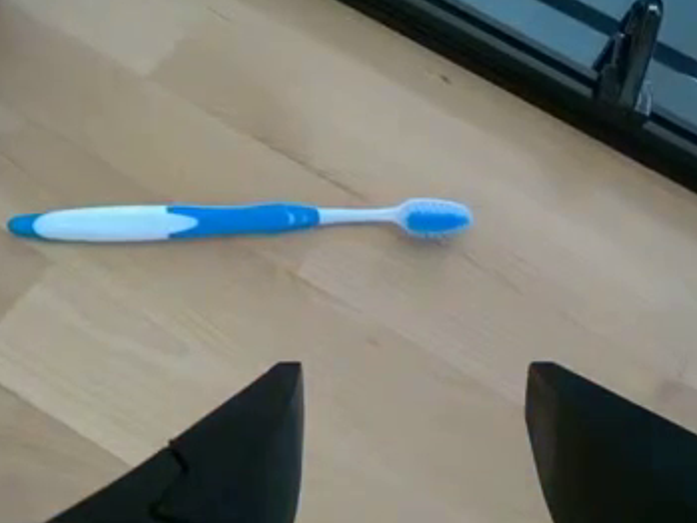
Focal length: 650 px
Comparing how far point (376,358) and point (302,124) are from the camera, the farther is point (302,124).
Measured from the camera, point (324,294) is 26 centimetres away.
Judging by eye, point (118,336) is 24 centimetres from the camera.
From where the picture was taken, point (210,286) is about 25 centimetres away.
The camera sees point (250,0) at a depth of 33 centimetres.
The distance of point (118,336) from point (86,338) is about 1 centimetre.
The distance between the lens and point (86,338) is 24 centimetres.
